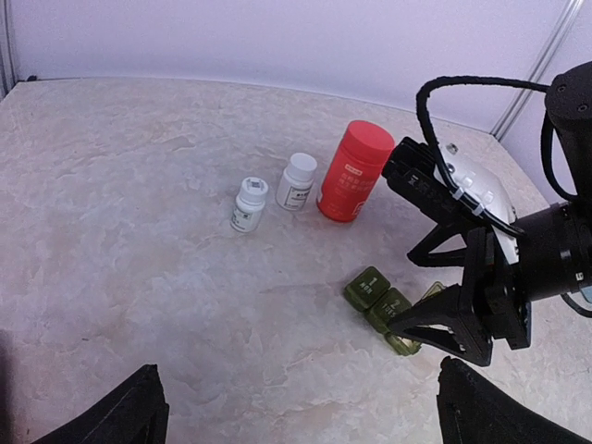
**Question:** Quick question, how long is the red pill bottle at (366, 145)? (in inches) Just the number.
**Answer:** 5

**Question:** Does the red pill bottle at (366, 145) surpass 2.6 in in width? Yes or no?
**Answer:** No.

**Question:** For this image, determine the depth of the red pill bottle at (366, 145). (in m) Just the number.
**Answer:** 0.30

